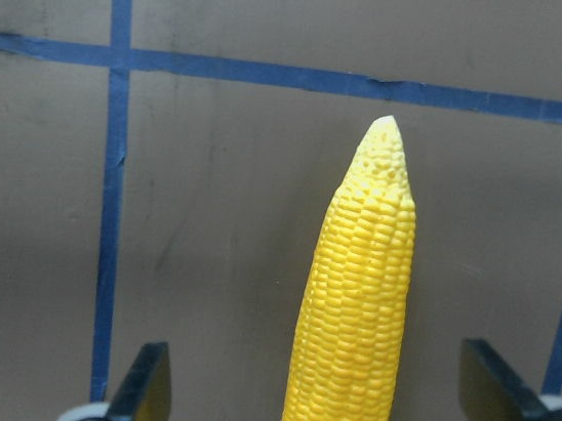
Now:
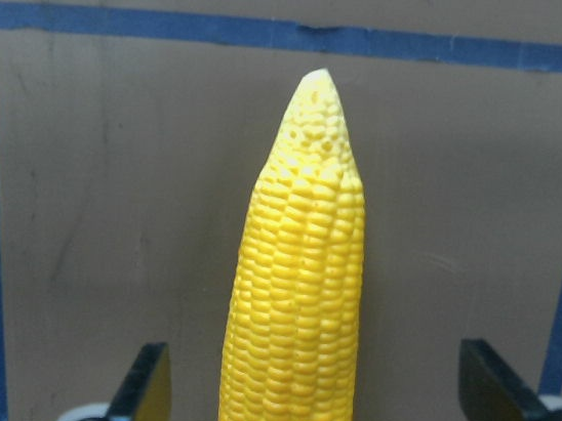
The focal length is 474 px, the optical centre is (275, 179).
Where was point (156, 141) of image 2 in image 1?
[250, 162]
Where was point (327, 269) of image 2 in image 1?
[387, 268]
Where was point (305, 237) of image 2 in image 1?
[372, 242]
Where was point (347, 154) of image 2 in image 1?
[405, 181]
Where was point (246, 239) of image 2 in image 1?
[324, 242]
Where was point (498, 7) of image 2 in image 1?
[526, 73]
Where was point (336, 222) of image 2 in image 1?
[396, 232]
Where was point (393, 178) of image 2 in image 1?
[436, 201]
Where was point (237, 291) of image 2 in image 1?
[313, 282]
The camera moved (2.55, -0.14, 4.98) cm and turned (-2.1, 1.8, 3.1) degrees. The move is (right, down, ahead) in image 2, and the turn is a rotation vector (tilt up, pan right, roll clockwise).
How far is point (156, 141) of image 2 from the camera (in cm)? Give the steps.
Same point in image 1: (250, 162)
Lens distortion: small
Without the rotation = (250, 162) rotated by (2.1, -1.8, -3.1) degrees = (234, 146)
Parallax in x = 234 - 156 = 78 px
Pixels from centre = 234 - 275 = -41 px
Depth = (focal length * move right - pixels from centre * move ahead) / parallax = (474 * 2.55 - (-41) * 4.98) / 78 = (1208.7 - (-204.18)) / 78 = 1412.88 / 78 = 18.1 cm
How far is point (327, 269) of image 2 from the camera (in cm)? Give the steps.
Same point in image 1: (387, 268)
Lens distortion: small
Without the rotation = (387, 268) rotated by (2.1, -1.8, -3.1) degrees = (375, 244)
Parallax in x = 375 - 327 = 48 px
Pixels from centre = 375 - 275 = 100 px
Depth = (focal length * move right - pixels from centre * move ahead) / parallax = (474 * 2.55 - 100 * 4.98) / 48 = (1208.7 - 498) / 48 = 710.7 / 48 = 14.8 cm
